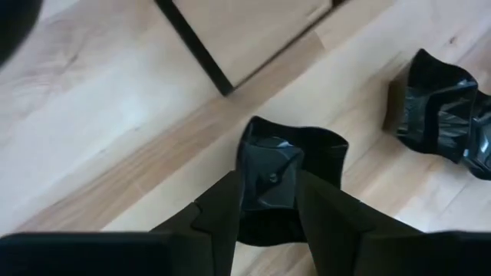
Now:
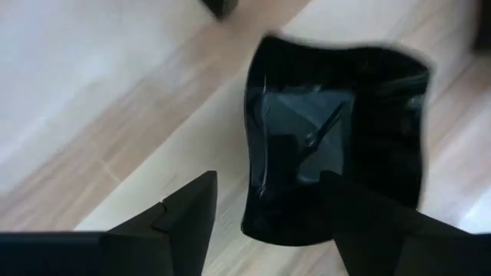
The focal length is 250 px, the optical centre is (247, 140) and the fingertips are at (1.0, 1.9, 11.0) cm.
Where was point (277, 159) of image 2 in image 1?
[251, 190]
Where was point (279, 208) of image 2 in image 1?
[251, 221]
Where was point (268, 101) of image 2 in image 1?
[250, 151]
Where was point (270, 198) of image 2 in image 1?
[244, 216]
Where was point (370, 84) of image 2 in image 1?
[314, 147]
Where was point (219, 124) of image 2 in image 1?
[215, 162]
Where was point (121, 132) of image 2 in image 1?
[149, 161]
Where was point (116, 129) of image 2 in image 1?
[146, 159]
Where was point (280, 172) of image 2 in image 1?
[253, 198]
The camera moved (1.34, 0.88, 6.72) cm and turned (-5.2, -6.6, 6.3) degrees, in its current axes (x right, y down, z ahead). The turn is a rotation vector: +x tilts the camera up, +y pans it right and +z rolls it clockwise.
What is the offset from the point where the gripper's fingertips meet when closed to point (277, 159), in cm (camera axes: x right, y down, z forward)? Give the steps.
Same point in image 1: (251, 190)
Lens distortion: small
Without the rotation = (251, 190) rotated by (5.2, 6.6, -6.3) degrees = (284, 165)
Disparity in x = 284 − 277 = 7 px, too small to triangulate
Estimated depth ≈ 10.6 cm
Right of the camera = (x − centre x) × depth / focal length = (277 − 247) × 10.6 / 250 = 1.3 cm
Down from the camera = (y − centre y) × depth / focal length = (159 − 140) × 10.6 / 250 = 0.8 cm
From the fingertips = (right, down, depth) − fingertips = (1.3, 0.8, 10.6) − (1.0, 1.9, 11.0) = (0.3, -1.1, -0.4) cm
Would the fingertips close on that exact spot? maybe
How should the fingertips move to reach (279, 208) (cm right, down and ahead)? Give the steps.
Same point in image 1: (251, 221)
Lens distortion: small, but the shift is too small to rely on once the turn is undone
Estimated depth ≈ 10.6 cm
Right of the camera = (x − centre x) × depth / focal length = (279 − 247) × 10.6 / 250 = 1.4 cm
Down from the camera = (y − centre y) × depth / focal length = (208 − 140) × 10.6 / 250 = 2.9 cm
From the fingertips = (right, down, depth) − fingertips = (1.4, 2.9, 10.6) − (1.0, 1.9, 11.0) = (0.4, 1.0, -0.4) cm
Would the fingertips close on that exact spot? yes
